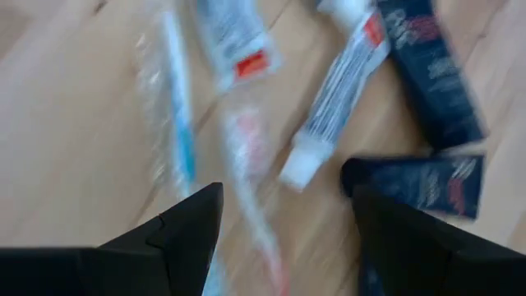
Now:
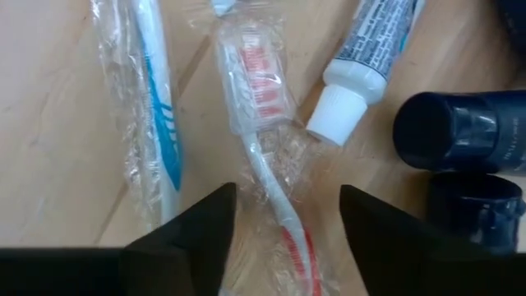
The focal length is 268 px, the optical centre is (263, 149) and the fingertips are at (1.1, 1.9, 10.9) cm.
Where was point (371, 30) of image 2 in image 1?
[325, 114]
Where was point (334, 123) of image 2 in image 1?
[299, 175]
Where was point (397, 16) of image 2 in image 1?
[341, 106]
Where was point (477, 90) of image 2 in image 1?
[396, 151]
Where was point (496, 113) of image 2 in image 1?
[397, 174]
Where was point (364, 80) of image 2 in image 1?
[319, 147]
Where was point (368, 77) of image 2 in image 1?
[321, 145]
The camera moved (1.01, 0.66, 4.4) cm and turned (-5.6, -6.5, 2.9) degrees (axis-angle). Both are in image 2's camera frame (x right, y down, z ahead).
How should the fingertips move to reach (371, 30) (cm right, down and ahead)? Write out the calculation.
Match in image 1: (325, 114)
Lens distortion: small
With the camera's turn undone = (325, 114) rotated by (5.6, 6.5, -2.9) degrees = (357, 81)
Shift in y = 81 - 30 = 51 px
Pixels from centre = 81 - 149 = -68 px
Depth = (focal length · move down - pixels from centre · move ahead) / shift = (268 · 0.66 - (-68) · 4.4) / 51 = (176.88 - (-299.2)) / 51 = 476.08 / 51 = 9.3 cm
Right of the camera = (x - centre x) · depth / focal length = (371 - 263) · 9.3 / 268 = 3.7 cm
Down from the camera = (y - centre y) · depth / focal length = (30 - 149) · 9.3 / 268 = -4.1 cm
From the fingertips = (right, down, depth) - fingertips = (3.7, -4.1, 9.3) - (1.1, 1.9, 10.9) = (2.6, -6.0, -1.6) cm
Is that point where the fingertips would close? no
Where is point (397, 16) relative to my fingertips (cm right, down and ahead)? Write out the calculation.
Match in image 1: (341, 106)
Lens distortion: small
With the camera's turn undone = (341, 106) rotated by (5.6, 6.5, -2.9) degrees = (374, 71)
Shift in y = 71 - 16 = 55 px
Pixels from centre = 71 - 149 = -78 px
Depth = (focal length · move down - pixels from centre · move ahead) / shift = (268 · 0.66 - (-78) · 4.4) / 55 = (176.88 - (-343.2)) / 55 = 520.08 / 55 = 9.5 cm
Right of the camera = (x - centre x) · depth / focal length = (397 - 263) · 9.5 / 268 = 4.8 cm
Down from the camera = (y - centre y) · depth / focal length = (16 - 149) · 9.5 / 268 = -4.7 cm
From the fingertips = (right, down, depth) - fingertips = (4.8, -4.7, 9.5) - (1.1, 1.9, 10.9) = (3.7, -6.6, -1.4) cm
Is that point where the fingertips would close? no
